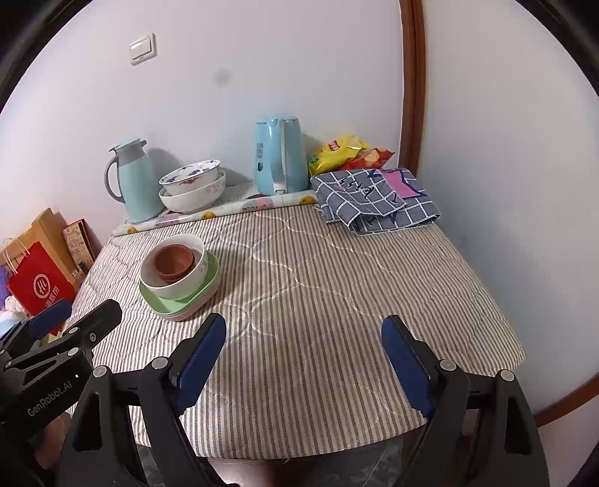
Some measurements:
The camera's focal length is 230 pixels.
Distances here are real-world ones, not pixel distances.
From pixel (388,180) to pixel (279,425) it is 54cm.
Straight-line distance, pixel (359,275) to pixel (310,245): 12cm.
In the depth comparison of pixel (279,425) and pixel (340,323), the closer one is pixel (279,425).
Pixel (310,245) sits 45cm from the camera.
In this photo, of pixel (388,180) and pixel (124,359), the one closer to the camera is pixel (124,359).
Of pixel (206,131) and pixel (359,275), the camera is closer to pixel (359,275).
